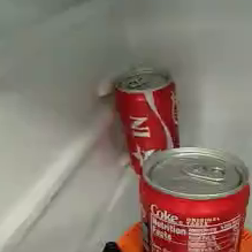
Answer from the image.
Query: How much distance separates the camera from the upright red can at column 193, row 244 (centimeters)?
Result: 12.1 centimeters
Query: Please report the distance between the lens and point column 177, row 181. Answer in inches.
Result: 5.2 inches
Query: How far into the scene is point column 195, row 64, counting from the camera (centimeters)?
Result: 33.4 centimeters
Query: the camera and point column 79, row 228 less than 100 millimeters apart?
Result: no
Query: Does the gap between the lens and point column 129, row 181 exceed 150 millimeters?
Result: yes
